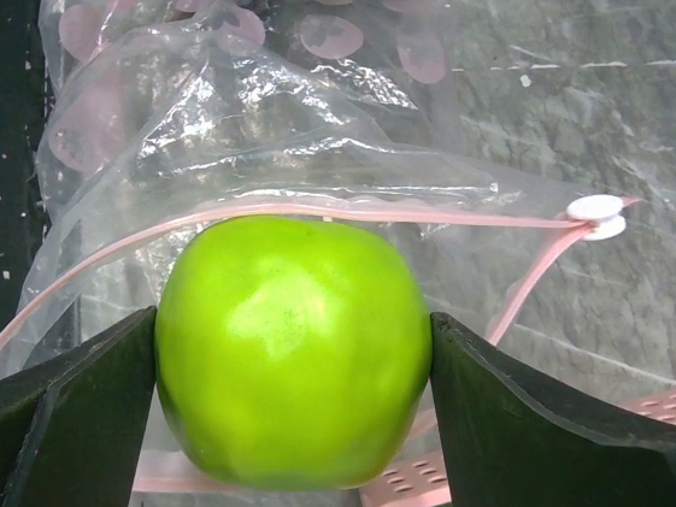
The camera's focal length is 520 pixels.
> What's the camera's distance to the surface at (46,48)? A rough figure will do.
29 centimetres
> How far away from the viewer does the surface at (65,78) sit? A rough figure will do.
26 centimetres
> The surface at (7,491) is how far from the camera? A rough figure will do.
7 centimetres
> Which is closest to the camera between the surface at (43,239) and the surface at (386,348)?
the surface at (386,348)
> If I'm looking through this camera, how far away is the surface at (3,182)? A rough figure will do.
27 centimetres
